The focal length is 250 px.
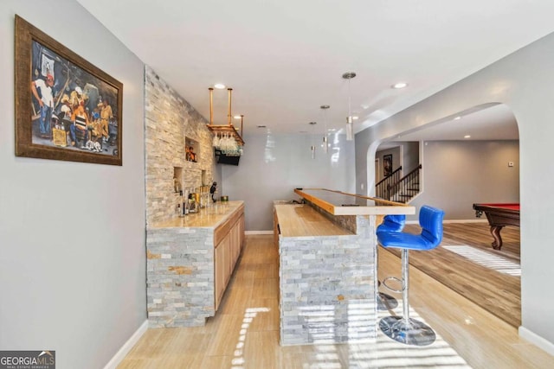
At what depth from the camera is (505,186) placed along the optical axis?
7.82m

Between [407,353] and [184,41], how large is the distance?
3210 millimetres

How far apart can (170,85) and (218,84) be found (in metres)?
0.59

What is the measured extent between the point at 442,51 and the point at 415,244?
5.87 feet

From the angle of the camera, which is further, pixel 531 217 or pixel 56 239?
pixel 531 217

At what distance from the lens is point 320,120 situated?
5.02 meters

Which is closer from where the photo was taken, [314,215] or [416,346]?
[416,346]

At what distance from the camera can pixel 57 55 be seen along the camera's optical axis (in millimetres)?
1452

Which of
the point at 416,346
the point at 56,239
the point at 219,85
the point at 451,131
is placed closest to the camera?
the point at 56,239

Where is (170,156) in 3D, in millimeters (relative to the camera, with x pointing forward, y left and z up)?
(3084, 1312, 340)

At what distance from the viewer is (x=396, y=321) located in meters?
2.55

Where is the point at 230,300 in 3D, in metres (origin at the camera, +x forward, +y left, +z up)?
(3.06, 0.56, -1.41)

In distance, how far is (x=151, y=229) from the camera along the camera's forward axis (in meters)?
2.50

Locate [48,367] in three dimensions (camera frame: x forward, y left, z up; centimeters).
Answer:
(141, 128, -103)

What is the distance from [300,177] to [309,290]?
15.1ft

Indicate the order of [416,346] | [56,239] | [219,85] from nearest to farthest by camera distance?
[56,239] < [416,346] < [219,85]

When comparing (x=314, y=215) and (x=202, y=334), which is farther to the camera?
(x=314, y=215)

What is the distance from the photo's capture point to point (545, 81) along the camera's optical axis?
208 centimetres

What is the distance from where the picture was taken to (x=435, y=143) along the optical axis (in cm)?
786

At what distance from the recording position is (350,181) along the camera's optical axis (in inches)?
265

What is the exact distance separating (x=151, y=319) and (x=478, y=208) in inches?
250

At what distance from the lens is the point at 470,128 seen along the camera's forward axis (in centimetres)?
597

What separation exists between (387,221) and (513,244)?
4.52 meters
